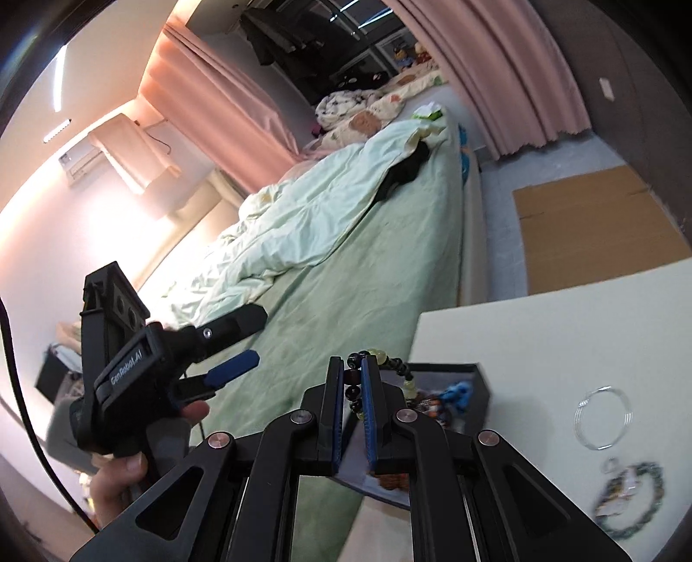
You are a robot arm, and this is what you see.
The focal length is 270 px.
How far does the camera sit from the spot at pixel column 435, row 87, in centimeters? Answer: About 107.6 centimeters from the camera.
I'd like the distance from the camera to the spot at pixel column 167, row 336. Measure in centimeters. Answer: Its depth is about 9.5 centimeters.
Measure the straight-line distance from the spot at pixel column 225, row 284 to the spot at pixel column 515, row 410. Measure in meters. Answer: Approximately 0.939 meters.
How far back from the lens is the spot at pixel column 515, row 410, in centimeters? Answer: That's 17.5 centimeters.
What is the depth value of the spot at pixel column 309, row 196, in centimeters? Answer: About 108.5 centimeters from the camera.
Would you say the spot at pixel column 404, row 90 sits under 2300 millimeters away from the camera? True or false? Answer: True.
